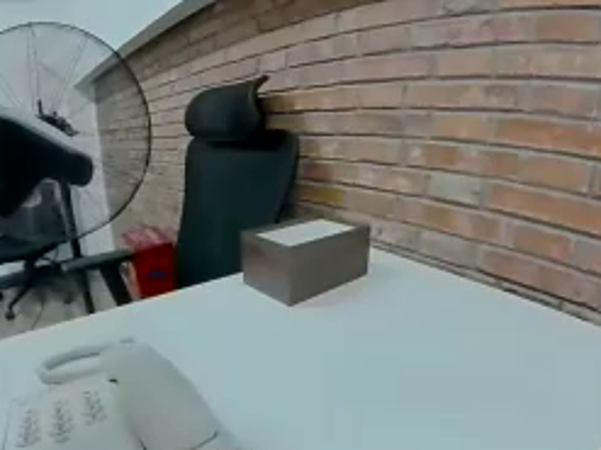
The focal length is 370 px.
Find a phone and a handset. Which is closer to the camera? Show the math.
Phone: at (108, 409), depth ≈ 30.2 cm
Handset: at (166, 414), depth ≈ 24.9 cm
Compare the depths: 24.9 < 30.2
Closer: handset
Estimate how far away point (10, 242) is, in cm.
220.6
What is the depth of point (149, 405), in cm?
25.9
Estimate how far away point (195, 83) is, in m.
1.312
